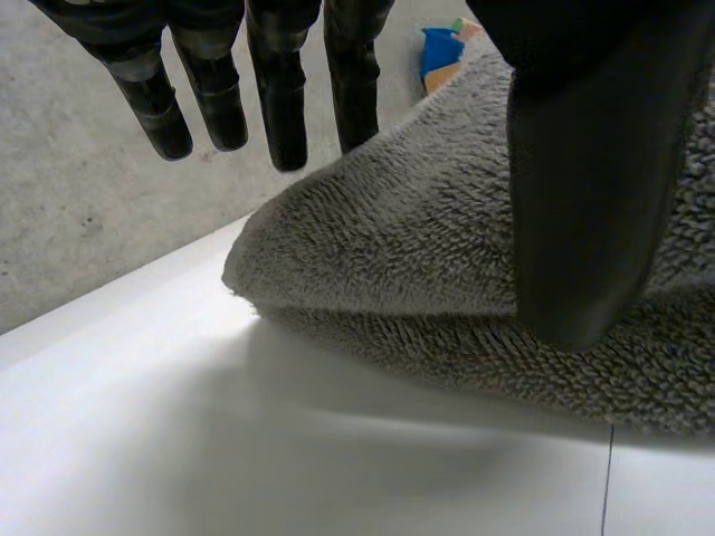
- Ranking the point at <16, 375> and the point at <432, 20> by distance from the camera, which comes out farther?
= point at <432, 20>
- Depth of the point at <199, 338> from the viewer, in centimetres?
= 35.4
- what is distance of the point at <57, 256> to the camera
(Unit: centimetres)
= 49.2
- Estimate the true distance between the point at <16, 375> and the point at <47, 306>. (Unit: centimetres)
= 16.4
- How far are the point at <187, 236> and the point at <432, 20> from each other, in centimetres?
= 102.8
